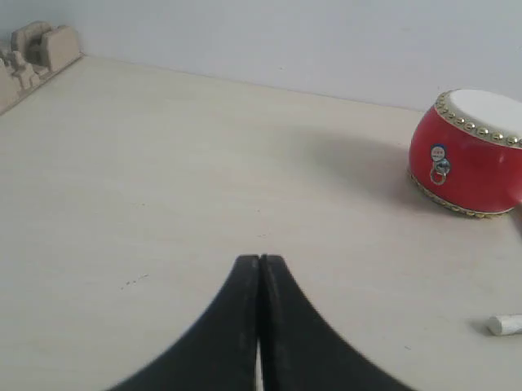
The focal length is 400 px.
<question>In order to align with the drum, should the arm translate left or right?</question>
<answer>right</answer>
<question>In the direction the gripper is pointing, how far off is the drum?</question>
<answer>~28.4 cm</answer>
